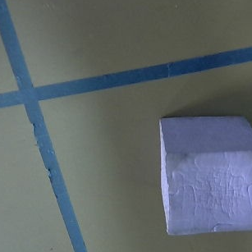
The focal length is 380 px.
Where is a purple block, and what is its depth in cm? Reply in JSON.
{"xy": [213, 183], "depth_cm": 22.6}
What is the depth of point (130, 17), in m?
0.246
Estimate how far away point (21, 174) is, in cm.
28.4
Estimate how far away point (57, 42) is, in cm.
24.8
